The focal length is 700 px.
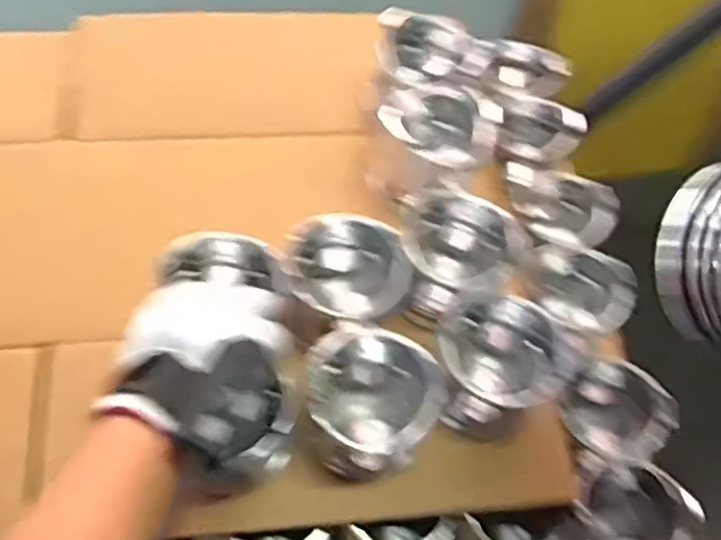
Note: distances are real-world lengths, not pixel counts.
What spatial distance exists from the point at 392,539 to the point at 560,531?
0.436ft

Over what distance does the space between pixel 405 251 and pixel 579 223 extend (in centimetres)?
26.3

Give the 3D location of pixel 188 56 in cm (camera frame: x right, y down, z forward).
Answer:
(-17.6, -21.6, 72.7)

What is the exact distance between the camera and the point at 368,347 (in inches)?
19.93

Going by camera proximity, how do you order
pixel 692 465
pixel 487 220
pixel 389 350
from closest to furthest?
1. pixel 389 350
2. pixel 487 220
3. pixel 692 465

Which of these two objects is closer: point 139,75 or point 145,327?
point 145,327

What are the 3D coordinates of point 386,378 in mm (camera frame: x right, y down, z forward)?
(19, 83, 531)

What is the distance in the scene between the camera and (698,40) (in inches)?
38.19

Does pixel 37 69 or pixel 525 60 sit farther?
pixel 525 60

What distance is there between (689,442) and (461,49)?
1193 millimetres

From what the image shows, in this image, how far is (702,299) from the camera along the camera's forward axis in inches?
12.86

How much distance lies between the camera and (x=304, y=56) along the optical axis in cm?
71.2

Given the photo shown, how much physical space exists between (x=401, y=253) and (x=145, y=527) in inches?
10.88

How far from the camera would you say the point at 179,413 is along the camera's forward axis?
38.1cm

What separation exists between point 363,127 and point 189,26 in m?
0.23

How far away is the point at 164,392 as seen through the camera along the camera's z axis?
1.275 feet

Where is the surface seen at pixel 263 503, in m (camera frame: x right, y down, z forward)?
(-0.070, 0.169, 0.496)

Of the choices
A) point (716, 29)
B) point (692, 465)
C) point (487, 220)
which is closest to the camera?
point (487, 220)

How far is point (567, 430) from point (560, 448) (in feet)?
0.07

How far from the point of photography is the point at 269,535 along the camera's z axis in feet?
1.69

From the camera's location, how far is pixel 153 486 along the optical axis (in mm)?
360

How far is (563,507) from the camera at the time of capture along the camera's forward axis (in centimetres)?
53.8

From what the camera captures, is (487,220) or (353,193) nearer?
(487,220)
